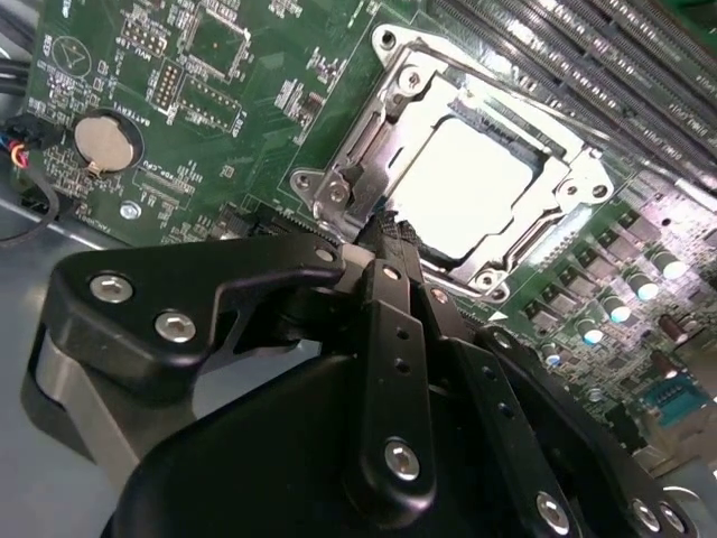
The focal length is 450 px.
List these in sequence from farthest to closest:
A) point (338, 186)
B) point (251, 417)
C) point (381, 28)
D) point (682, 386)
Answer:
point (682, 386) > point (338, 186) > point (381, 28) > point (251, 417)

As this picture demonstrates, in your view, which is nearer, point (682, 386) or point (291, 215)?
point (291, 215)

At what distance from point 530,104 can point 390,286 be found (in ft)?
0.270

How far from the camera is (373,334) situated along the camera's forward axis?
8.7cm

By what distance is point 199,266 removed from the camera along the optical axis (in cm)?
8.5

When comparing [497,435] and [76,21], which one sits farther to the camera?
[76,21]

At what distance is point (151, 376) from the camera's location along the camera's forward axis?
0.214 ft

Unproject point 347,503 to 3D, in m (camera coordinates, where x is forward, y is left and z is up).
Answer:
(0.060, 0.001, -0.032)

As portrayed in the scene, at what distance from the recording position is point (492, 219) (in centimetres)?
16.3

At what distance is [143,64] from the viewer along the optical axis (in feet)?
0.472

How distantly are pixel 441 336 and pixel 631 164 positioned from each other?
108mm

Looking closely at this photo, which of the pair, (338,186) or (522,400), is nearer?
(522,400)

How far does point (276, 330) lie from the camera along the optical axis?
0.348 feet

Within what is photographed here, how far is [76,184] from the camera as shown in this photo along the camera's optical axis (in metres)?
0.168

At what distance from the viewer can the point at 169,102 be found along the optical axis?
0.493 feet

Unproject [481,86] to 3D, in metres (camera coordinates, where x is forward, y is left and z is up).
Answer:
(0.142, -0.040, 0.058)

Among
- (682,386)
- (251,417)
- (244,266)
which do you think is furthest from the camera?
(682,386)

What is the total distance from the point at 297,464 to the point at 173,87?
0.437 feet

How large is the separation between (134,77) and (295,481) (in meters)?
0.142

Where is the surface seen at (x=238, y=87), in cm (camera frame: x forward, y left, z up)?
(14.7, 3.9, 6.0)

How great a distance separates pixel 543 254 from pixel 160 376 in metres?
0.154

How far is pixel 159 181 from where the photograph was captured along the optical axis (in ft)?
0.544

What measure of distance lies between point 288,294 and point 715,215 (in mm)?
166
